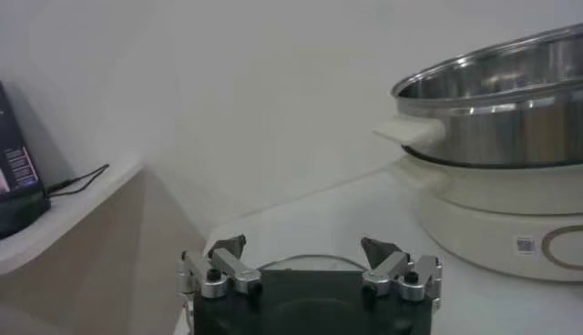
The camera is separated from point column 20, row 91 by sixty-two centimetres.
The nearer to the camera, of point column 165, row 305 and point column 513, row 57, is point column 513, row 57.
The distance of point column 165, row 305 from point column 34, row 119 is about fifty-five centimetres.
In this photo, of point column 151, row 278 and point column 504, row 152, the one closer to the camera is point column 504, row 152.
